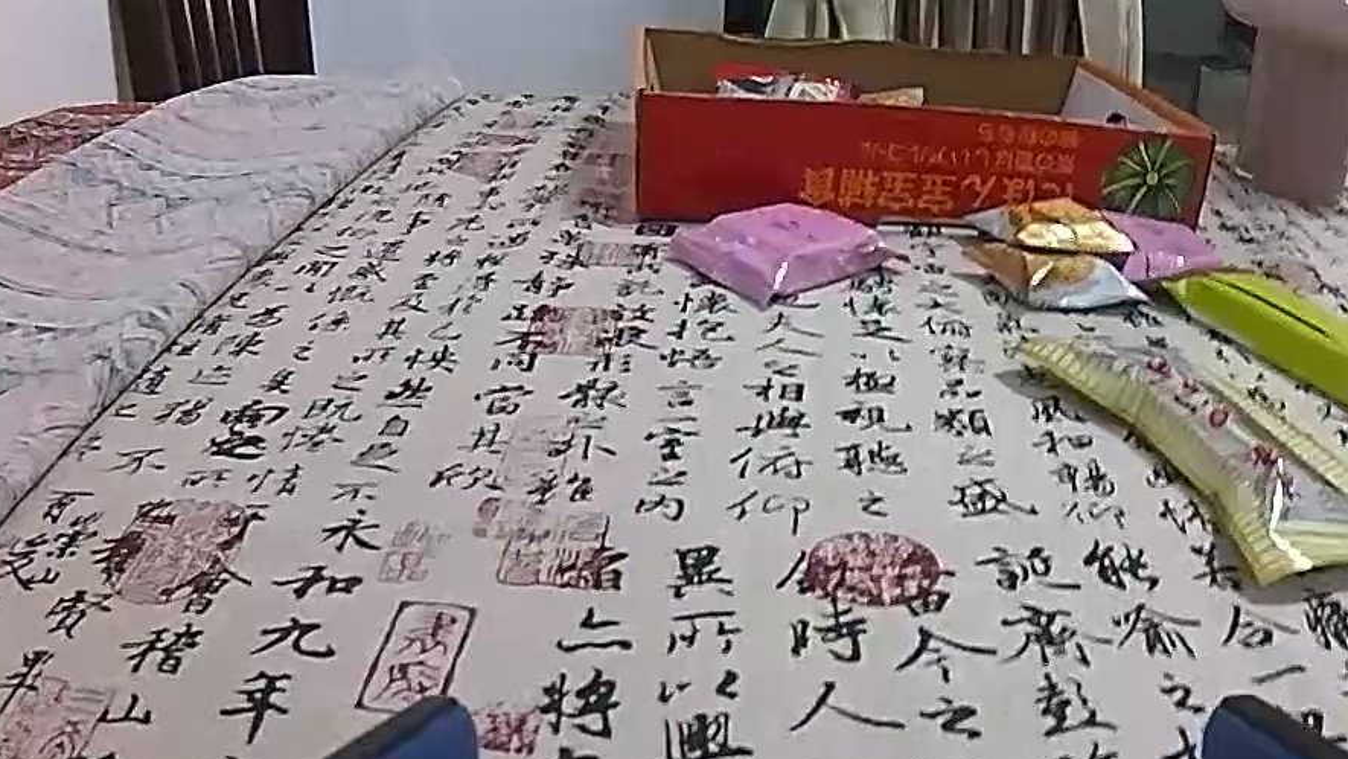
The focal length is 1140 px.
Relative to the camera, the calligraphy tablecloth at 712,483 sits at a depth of 36.0 cm.
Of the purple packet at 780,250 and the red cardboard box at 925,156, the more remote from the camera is the red cardboard box.
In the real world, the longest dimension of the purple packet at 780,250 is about 8.6 cm.
